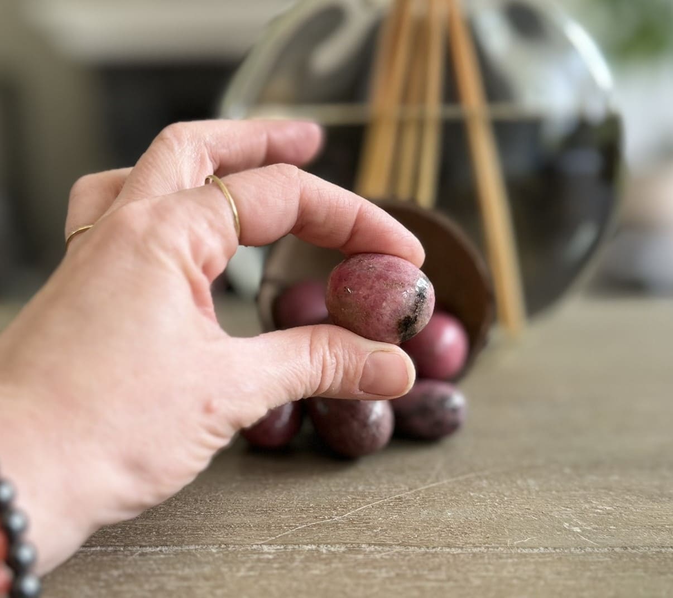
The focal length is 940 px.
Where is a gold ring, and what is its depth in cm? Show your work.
Pixel: (229, 199)
Endpoints: (213, 174), (240, 239)
Span in the image = sqrt((240 - 213)**2 + (239 - 174)**2) = 70 px
Physical span ~ 1.7 cm
Depth = focal length * physical span / span in the image = 940 * 1.7 / 70 = 22.8 cm
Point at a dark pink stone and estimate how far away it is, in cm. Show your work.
Pixel: (380, 297)
Endpoints: (327, 284), (433, 310)
Span in the image = sqrt((433 - 327)**2 + (310 - 284)**2) = 109 px
Physical span ~ 2.8 cm
Depth = focal length * physical span / span in the image = 940 * 2.8 / 109 = 24.1 cm
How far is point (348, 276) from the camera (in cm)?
24.8
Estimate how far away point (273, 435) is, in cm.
28.3
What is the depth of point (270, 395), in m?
0.23
